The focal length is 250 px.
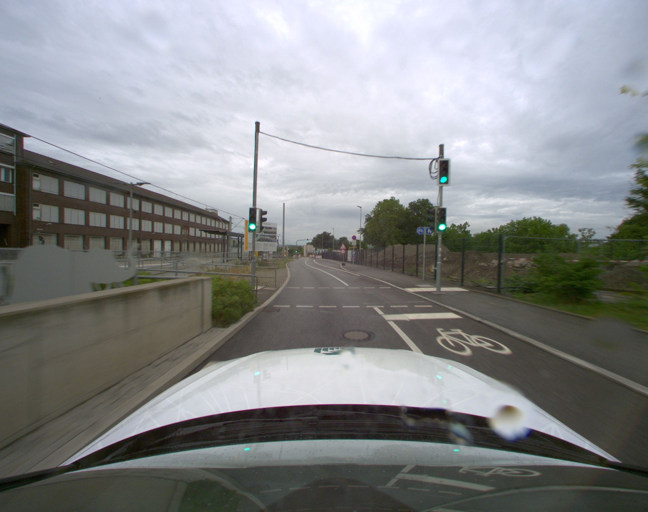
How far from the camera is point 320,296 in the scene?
910 centimetres

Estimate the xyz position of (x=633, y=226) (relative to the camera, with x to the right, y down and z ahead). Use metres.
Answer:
(12.23, -1.16, 9.45)

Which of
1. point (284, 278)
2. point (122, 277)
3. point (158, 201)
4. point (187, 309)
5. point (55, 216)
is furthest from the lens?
point (158, 201)

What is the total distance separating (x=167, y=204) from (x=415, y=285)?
74285mm

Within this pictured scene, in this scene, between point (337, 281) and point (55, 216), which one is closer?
point (337, 281)

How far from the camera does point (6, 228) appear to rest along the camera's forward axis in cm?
3706

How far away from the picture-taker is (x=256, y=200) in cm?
973

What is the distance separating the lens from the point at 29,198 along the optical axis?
37.2 metres

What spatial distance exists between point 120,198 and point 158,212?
37.6 feet

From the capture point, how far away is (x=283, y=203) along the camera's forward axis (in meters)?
42.4

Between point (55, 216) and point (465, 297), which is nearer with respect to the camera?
point (465, 297)

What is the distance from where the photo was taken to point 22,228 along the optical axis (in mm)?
37047

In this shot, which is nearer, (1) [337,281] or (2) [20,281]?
(2) [20,281]

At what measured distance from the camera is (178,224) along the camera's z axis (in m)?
72.8

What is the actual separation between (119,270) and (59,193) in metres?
54.1

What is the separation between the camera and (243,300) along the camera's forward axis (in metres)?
6.17

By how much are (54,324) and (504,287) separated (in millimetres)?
10488

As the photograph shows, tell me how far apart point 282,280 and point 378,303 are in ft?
26.0

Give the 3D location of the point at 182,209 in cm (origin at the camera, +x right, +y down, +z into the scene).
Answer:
(-4150, -1356, 7478)

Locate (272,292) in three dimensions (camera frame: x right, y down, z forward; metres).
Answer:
(-2.00, 1.42, 9.80)

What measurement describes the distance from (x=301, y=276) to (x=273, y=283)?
410 centimetres

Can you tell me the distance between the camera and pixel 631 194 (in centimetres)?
894

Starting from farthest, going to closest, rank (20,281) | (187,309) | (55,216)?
1. (55,216)
2. (20,281)
3. (187,309)
